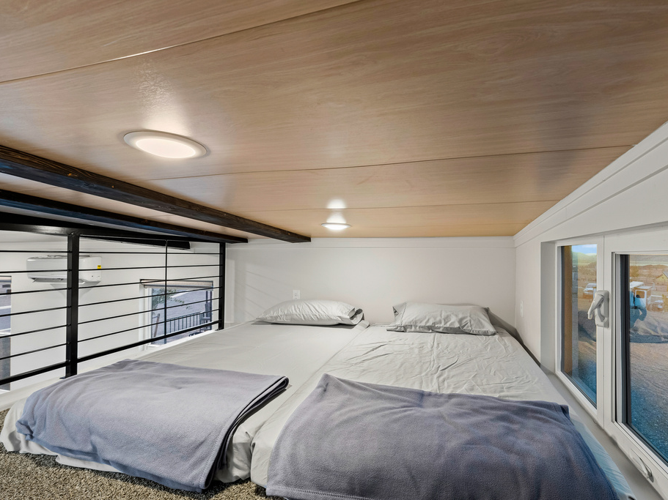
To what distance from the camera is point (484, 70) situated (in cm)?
58

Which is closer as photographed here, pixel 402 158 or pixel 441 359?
pixel 402 158

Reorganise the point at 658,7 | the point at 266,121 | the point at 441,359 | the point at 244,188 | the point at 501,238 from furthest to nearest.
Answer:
the point at 501,238
the point at 441,359
the point at 244,188
the point at 266,121
the point at 658,7

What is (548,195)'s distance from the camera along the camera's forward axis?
1.55 m

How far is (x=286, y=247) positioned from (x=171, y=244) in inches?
56.4

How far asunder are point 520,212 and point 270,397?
1.84 m

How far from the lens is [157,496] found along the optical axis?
4.41 ft

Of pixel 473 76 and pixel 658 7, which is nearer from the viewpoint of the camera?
pixel 658 7

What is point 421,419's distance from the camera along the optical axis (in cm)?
135

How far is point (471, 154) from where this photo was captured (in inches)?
39.3

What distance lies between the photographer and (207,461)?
1.30 meters

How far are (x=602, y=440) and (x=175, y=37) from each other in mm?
1953

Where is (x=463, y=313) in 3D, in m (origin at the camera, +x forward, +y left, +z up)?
(3.05, -1.24, -0.61)

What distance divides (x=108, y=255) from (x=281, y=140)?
4.74 meters

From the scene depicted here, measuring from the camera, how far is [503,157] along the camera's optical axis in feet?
3.33

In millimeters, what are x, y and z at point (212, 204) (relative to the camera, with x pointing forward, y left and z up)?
(2043, 750, 281)

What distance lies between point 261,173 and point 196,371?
1350mm

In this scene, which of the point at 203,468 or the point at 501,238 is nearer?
the point at 203,468

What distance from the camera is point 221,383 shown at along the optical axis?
69.5 inches

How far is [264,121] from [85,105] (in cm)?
39

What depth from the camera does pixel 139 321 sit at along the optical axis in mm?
4715

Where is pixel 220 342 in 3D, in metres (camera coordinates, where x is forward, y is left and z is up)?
(2.82, 0.97, -0.80)

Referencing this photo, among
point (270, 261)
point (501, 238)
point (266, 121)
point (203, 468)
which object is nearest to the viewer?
point (266, 121)
